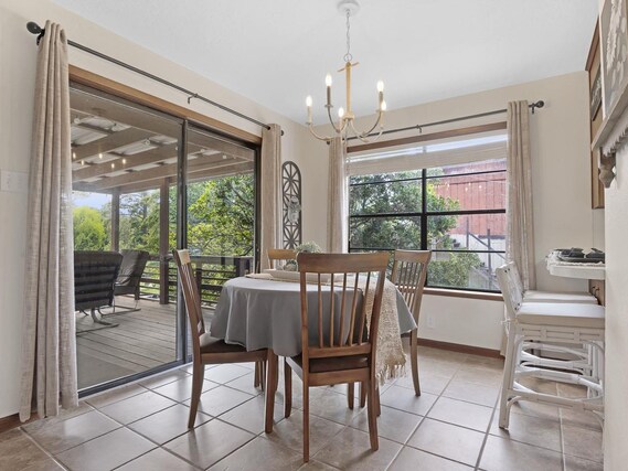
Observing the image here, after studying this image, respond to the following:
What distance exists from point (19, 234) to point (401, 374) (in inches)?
97.3

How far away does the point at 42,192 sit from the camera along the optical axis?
7.17 feet

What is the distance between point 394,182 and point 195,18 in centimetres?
259

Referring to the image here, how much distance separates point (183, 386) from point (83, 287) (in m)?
1.04

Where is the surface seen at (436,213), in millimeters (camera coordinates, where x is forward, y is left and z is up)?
(3855, -1356, 245)

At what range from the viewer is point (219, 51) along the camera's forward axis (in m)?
2.92

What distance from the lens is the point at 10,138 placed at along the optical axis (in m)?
2.19

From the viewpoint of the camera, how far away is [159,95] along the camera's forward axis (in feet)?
9.84

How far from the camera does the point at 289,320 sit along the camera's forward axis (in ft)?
6.29

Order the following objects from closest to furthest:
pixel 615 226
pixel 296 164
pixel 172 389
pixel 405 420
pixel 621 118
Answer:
pixel 621 118 < pixel 615 226 < pixel 405 420 < pixel 172 389 < pixel 296 164

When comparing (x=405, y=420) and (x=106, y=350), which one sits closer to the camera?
(x=405, y=420)

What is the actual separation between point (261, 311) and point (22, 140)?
1.82m

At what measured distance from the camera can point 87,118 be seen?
103 inches

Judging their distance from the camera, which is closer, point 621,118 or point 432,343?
point 621,118

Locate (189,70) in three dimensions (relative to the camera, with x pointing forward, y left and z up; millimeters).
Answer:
(3233, 1121, 1495)

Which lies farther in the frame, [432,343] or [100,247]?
[432,343]

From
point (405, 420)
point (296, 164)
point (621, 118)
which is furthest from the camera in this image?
point (296, 164)

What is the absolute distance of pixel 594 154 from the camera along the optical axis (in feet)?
9.17

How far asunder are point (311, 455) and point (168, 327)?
1.91m

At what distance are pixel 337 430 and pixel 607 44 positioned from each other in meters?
2.21

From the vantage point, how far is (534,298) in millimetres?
2608

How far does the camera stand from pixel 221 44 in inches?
111

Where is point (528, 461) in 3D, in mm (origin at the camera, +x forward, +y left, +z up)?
(1752, -1086, -1146)
